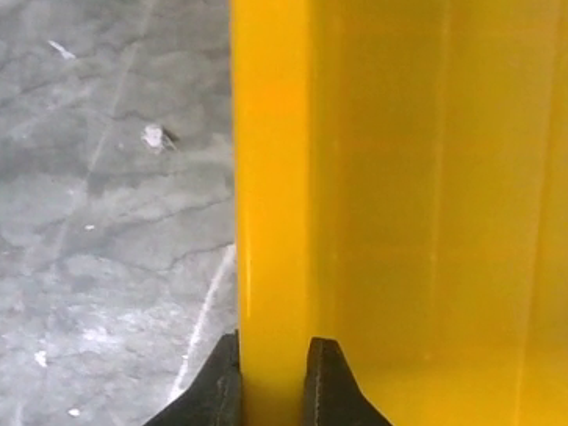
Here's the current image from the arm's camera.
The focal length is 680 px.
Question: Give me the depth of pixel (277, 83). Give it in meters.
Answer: About 0.110 m.

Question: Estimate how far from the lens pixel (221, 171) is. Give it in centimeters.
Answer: It's 17.3 cm away.

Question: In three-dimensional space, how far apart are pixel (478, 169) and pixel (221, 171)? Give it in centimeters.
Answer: About 6.4 cm.

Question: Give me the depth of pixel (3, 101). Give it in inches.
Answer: About 6.7 in.

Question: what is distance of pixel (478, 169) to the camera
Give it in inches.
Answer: The depth is 6.6 in.

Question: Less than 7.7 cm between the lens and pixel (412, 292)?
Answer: No.

